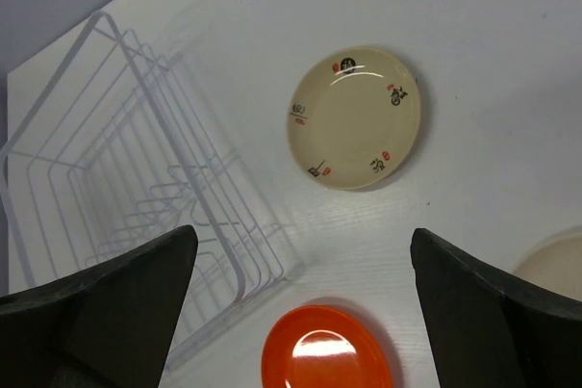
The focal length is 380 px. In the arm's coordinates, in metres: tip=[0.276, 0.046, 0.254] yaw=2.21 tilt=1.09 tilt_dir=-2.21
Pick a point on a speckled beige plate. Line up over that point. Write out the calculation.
Speckled beige plate: pixel (353, 116)
Going straight down, the gripper lands at: (437, 238)
Gap right in the picture: about -0.082 m
Gap up in the picture: about 0.131 m
Picture right, in the arm's axes = (cos(yaw), sin(yaw)) = (cos(2.21), sin(2.21)) = (-0.597, 0.803)
Picture up, in the arm's axes = (-sin(yaw), cos(yaw)) = (-0.803, -0.597)
Move = gap right * picture right + gap up * picture up = -0.082 * (-0.597, 0.803) + 0.131 * (-0.803, -0.597) = (-0.056, -0.144) m
Target = tip + move = (0.276, 0.046) + (-0.056, -0.144) = (0.220, -0.098) m
Distance to move = sqrt((-0.056)^2 + (-0.144)^2) = 0.155 m
Lined up before moving (within 0.02 m)? 0.155 >= 0.02, so no
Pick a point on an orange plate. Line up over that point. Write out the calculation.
Orange plate: pixel (325, 374)
Going straight down, the gripper lands at: (437, 238)
Gap right in the picture: about -0.121 m
Gap up in the picture: about -0.141 m
Picture right, in the arm's axes = (cos(yaw), sin(yaw)) = (cos(2.21), sin(2.21)) = (-0.597, 0.803)
Picture up, in the arm's axes = (-sin(yaw), cos(yaw)) = (-0.803, -0.597)
Move = gap right * picture right + gap up * picture up = -0.121 * (-0.597, 0.803) + (-0.141) * (-0.803, -0.597) = (0.185, -0.013) m
Target = tip + move = (0.276, 0.046) + (0.185, -0.013) = (0.461, 0.033) m
Distance to move = sqrt(0.185^2 + (-0.013)^2) = 0.185 m
Lined up before moving (within 0.02 m)? 0.185 >= 0.02, so no
